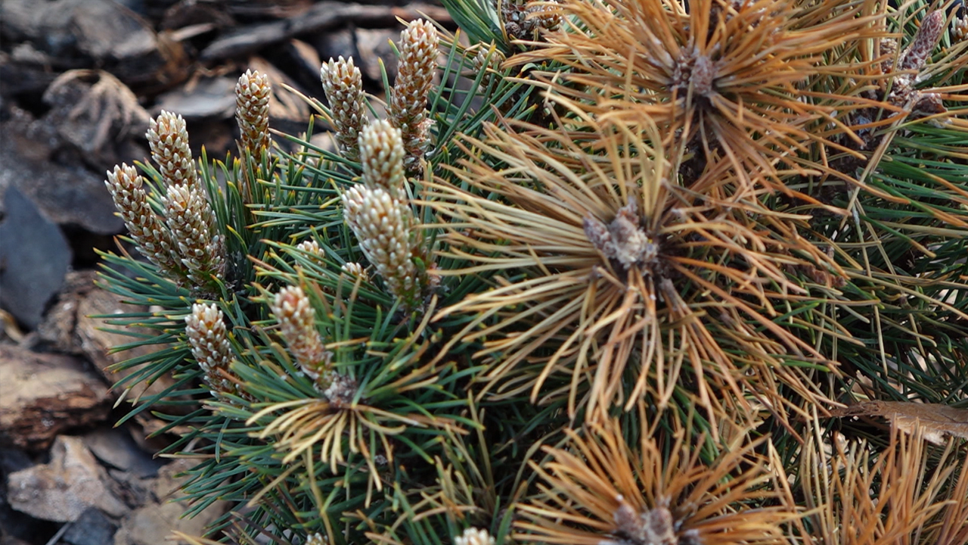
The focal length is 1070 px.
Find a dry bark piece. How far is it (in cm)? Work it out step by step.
Pixel: (94, 111)
Opposite edges: (48, 87), (141, 134)
Span in the image = √((141 − 48)² + (134 − 87)²) = 104 px
Actual span ≈ 5.0 cm
Depth = focal length × actual span ÷ span in the image = 1070 × 5.0 ÷ 104 = 51.4 cm
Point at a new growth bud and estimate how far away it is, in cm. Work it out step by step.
Pixel: (414, 89)
Opposite edges: (410, 171), (419, 20)
Span in the image = √((419 − 410)² + (171 − 20)²) = 151 px
Actual span ≈ 3.8 cm
Depth = focal length × actual span ÷ span in the image = 1070 × 3.8 ÷ 151 = 26.9 cm
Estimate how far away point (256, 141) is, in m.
0.305
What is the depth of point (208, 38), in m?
0.578
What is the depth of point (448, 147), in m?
0.284
